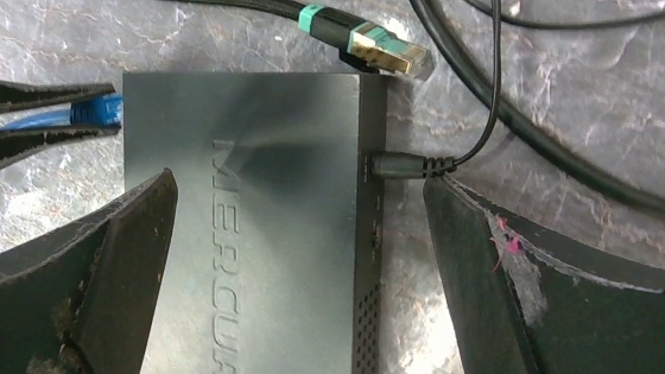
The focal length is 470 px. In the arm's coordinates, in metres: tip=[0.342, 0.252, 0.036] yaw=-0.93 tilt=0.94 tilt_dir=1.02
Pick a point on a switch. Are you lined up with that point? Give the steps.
Switch: pixel (249, 192)
Going straight down, the gripper lands at: (300, 187)
Gap right in the image ~ -0.019 m
Gap up in the image ~ -0.003 m
Image right, in the arm's axes = (cos(yaw), sin(yaw)) = (cos(-0.93), sin(-0.93)) = (0.598, -0.802)
Image up, in the arm's axes = (-sin(yaw), cos(yaw)) = (0.802, 0.598)
Move = gap right * image right + gap up * image up = -0.019 * (0.598, -0.802) + (-0.003) * (0.802, 0.598) = (-0.014, 0.013) m
New position = tip + move = (0.342, 0.252) + (-0.014, 0.013) = (0.328, 0.265) m
Length of the move = sqrt((-0.014)**2 + 0.013**2) = 0.019 m
Lined up (within 0.02 m)? 0.019 < 0.02, so yes
